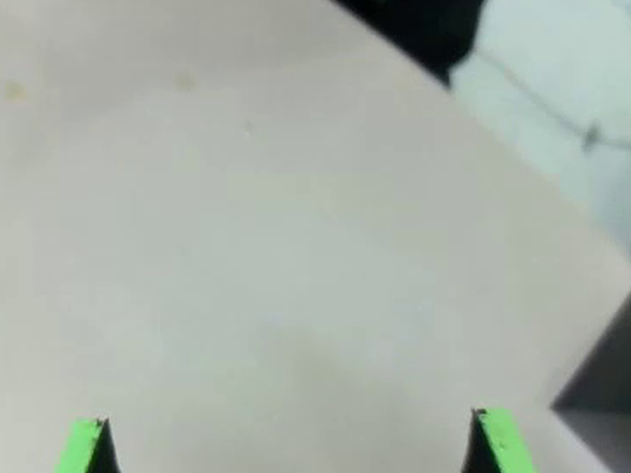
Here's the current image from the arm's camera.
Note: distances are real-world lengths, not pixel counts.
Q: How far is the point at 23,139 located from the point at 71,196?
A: 5.8cm
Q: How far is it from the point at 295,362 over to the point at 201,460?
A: 8.7cm
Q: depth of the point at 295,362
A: 39.7cm
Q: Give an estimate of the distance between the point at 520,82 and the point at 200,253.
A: 127.3cm
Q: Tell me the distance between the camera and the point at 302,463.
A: 38.4cm
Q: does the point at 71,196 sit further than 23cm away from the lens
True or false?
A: true
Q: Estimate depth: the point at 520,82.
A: 146.8cm
